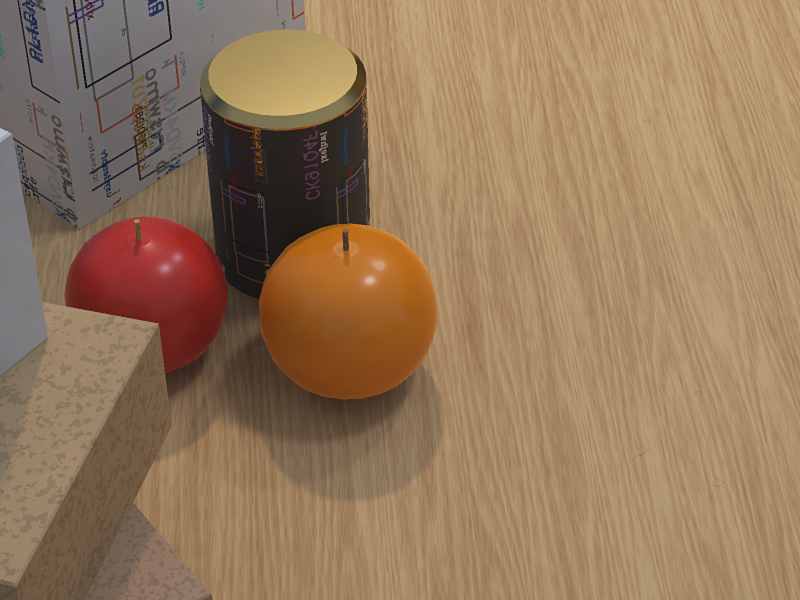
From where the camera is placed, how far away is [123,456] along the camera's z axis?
72.2cm

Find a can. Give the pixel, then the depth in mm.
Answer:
[282,146], 846 mm

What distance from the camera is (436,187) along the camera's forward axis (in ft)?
3.210

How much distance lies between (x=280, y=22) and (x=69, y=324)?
0.313 m

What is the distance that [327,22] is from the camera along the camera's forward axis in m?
1.089

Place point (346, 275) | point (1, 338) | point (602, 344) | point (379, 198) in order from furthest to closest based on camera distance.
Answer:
1. point (379, 198)
2. point (602, 344)
3. point (346, 275)
4. point (1, 338)

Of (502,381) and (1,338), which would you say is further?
(502,381)

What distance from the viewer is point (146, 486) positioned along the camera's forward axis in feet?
2.719

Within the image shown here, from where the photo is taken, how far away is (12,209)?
680 mm

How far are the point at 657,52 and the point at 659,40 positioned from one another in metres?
0.012

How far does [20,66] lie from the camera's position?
0.913m

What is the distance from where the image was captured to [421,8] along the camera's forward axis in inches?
43.25

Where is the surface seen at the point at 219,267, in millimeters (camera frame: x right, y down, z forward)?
(-80, -14, 863)

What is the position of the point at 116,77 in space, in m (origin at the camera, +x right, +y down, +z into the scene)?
(-0.134, -0.106, 0.926)

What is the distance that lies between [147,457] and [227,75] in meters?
0.197

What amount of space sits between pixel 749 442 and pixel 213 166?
0.267 metres

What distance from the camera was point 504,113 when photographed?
40.32 inches
